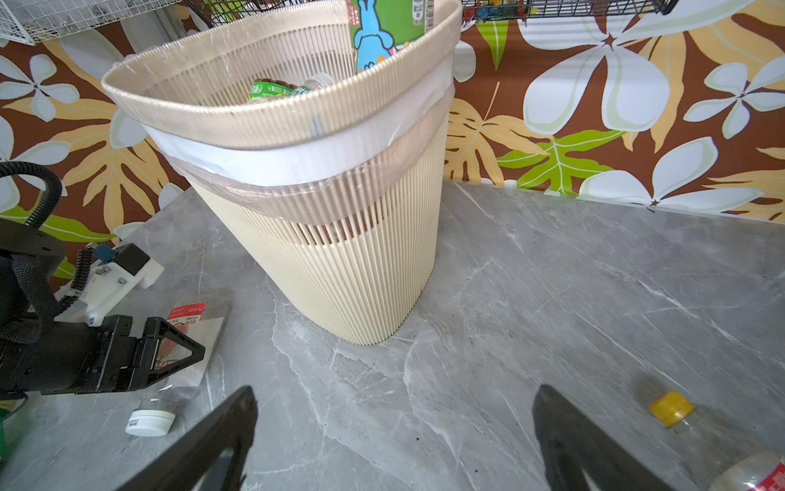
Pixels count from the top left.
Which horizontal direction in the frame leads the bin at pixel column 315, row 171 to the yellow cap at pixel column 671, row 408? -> Right
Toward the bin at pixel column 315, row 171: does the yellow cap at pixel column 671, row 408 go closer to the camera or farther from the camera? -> Closer
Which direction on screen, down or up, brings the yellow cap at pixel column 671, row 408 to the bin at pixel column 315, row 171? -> Up
